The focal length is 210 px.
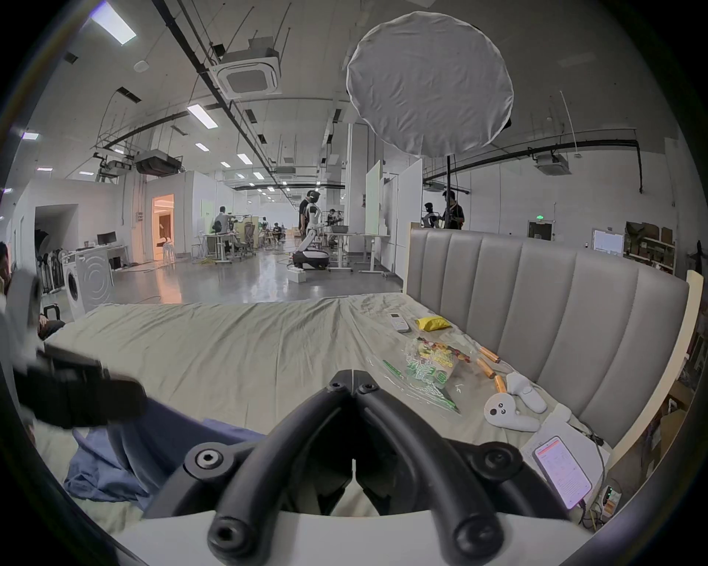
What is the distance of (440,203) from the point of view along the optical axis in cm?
813.8

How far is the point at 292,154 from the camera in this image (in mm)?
6906

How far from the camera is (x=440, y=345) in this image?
47.5 cm

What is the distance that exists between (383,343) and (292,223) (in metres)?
7.111

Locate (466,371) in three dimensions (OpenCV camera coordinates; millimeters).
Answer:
(290, 228, 460)

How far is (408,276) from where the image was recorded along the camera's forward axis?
104.7 cm

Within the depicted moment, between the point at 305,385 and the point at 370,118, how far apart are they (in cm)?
125.3

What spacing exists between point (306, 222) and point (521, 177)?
7.182 m

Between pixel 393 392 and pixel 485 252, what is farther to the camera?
pixel 485 252

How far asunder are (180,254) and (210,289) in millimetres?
4432

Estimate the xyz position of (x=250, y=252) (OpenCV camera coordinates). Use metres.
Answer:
(-3.171, -0.942, 5.886)

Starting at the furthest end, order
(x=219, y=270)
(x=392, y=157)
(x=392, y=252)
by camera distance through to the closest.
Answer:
1. (x=392, y=157)
2. (x=219, y=270)
3. (x=392, y=252)

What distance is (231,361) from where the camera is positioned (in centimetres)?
48.0

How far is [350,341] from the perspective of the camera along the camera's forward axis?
631 mm

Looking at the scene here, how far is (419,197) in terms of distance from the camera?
7.954ft

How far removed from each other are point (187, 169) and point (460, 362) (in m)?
8.558

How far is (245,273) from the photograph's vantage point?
370.2cm

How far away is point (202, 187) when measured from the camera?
5.501 meters

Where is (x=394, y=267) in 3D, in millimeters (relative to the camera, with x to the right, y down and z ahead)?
(695, -277, 3581)

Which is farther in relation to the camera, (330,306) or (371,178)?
(371,178)

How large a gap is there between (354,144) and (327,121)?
1488 mm

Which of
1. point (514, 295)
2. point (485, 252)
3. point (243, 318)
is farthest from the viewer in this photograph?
point (243, 318)
